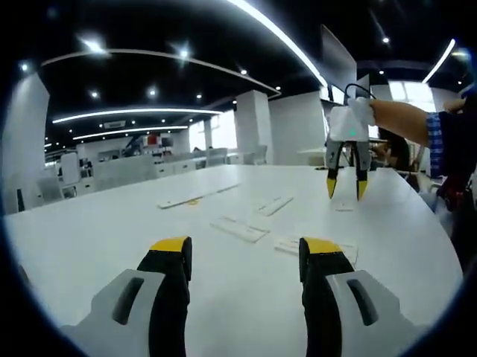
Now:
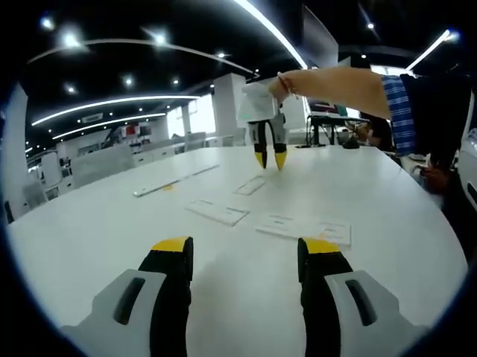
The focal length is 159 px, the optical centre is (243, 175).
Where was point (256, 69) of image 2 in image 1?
[278, 87]
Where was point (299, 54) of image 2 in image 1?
[320, 72]
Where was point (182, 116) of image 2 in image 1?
[204, 130]
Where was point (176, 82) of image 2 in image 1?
[199, 96]
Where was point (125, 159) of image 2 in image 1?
[146, 168]
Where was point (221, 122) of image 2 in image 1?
[243, 139]
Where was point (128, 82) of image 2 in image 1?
[152, 93]
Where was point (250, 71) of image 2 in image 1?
[271, 88]
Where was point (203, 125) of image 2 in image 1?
[224, 140]
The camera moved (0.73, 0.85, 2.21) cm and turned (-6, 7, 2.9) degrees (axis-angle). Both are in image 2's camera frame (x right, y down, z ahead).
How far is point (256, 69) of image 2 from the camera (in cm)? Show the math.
Match in image 1: (278, 87)
Lens distortion: too large to triangulate
Estimated depth ≈ 385.9 cm
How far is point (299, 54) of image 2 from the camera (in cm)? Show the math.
Match in image 1: (320, 72)
Lens distortion: too large to triangulate
Estimated depth ≈ 276.9 cm
